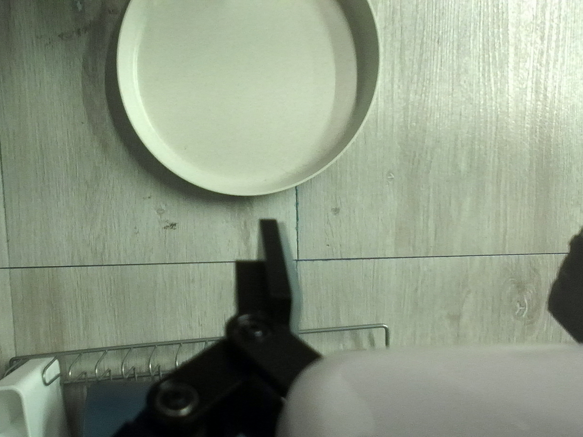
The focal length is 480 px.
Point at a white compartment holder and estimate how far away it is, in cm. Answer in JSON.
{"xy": [44, 427], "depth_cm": 46.8}
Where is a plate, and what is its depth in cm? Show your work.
Position in the image: (252, 90)
Opposite edges: (121, 98), (372, 98)
Size in the image = 372 - 121 = 251 px
Actual size ≈ 24.1 cm
Distance = focal length · actual size / size in the image = 480 · 24.1 / 251 = 46.1 cm
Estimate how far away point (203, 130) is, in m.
0.484
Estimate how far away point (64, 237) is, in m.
0.509
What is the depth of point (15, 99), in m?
0.496
